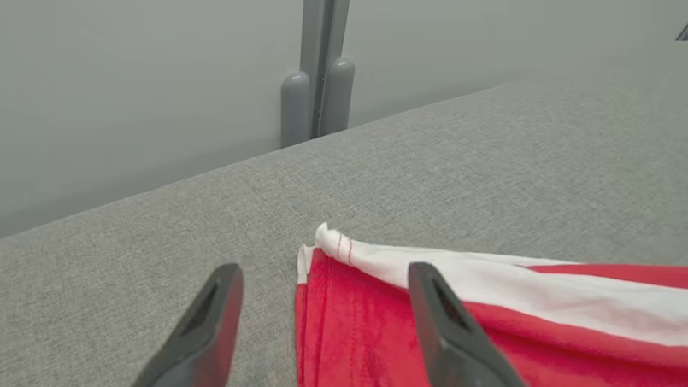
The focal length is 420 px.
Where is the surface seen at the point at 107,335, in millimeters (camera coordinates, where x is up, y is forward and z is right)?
(-59, 166, -99)

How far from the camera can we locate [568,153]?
318mm

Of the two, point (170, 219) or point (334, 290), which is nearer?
point (334, 290)

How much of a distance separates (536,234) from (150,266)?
0.693 feet

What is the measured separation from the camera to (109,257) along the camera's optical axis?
0.20m

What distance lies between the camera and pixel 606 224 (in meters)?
0.26

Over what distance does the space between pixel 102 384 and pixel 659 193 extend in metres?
0.36

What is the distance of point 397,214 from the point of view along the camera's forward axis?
0.794ft

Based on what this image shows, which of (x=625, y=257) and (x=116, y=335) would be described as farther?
(x=625, y=257)

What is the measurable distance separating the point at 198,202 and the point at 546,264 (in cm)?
19.4

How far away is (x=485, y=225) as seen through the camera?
244mm

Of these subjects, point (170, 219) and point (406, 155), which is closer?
point (170, 219)

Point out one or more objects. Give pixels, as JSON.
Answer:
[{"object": "grey metal post", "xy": [319, 47]}]

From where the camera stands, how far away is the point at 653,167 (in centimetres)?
32.1

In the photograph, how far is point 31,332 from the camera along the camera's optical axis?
0.536 ft

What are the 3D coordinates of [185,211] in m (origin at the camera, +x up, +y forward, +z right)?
(-0.010, 0.229, -0.087)

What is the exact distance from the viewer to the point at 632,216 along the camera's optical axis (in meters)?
0.27

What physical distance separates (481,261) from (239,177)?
14.7 cm
